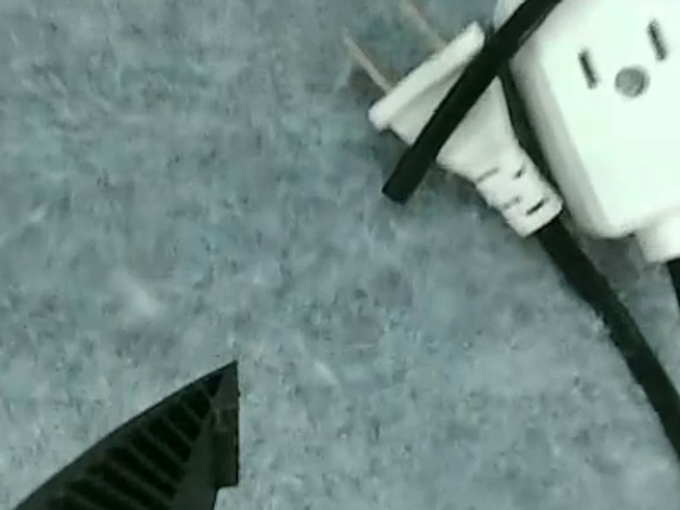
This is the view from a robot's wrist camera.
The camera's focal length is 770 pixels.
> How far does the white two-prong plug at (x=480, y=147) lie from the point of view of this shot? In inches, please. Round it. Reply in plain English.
6 in, roughly.
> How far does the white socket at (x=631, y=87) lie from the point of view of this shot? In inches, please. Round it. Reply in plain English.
5 in, roughly.
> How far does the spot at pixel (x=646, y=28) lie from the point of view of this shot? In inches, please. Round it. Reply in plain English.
5 in, roughly.
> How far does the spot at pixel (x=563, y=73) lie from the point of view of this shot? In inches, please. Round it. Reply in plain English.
5 in, roughly.
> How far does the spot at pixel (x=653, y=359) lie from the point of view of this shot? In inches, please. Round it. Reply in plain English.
6 in, roughly.
